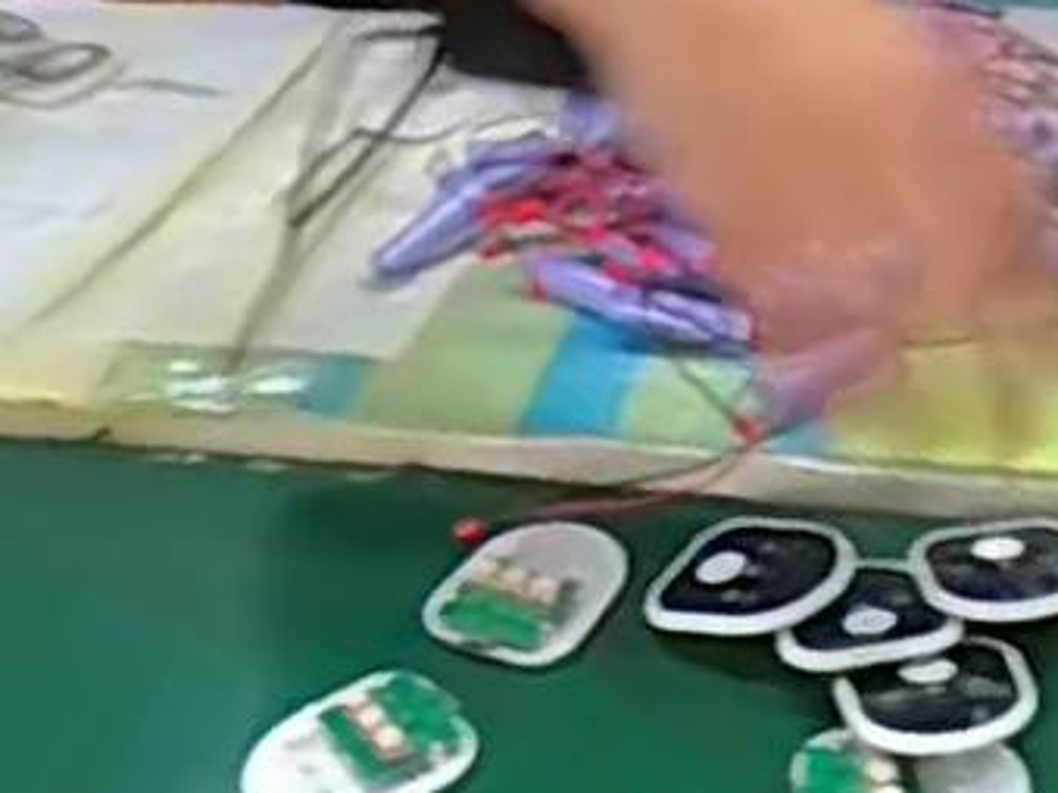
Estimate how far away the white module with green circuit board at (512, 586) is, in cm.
60.3
